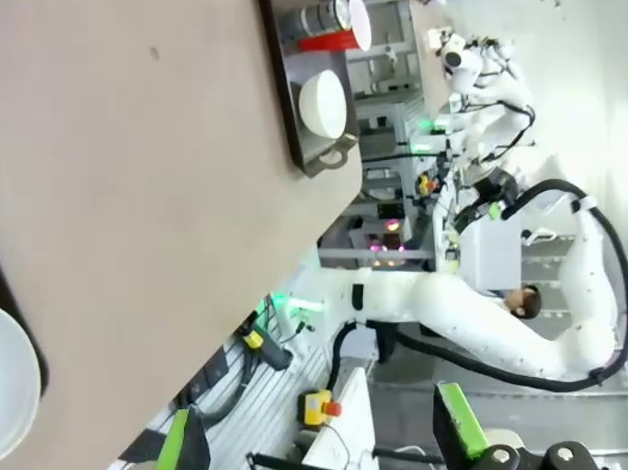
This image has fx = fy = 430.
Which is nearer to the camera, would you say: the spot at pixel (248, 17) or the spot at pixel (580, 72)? The spot at pixel (248, 17)
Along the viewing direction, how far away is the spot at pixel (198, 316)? Approximately 19.2 inches
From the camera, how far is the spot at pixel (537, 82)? Approximately 164.6 inches
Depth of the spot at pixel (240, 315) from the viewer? Approximately 22.3 inches
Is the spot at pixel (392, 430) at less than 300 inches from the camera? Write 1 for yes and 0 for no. 1
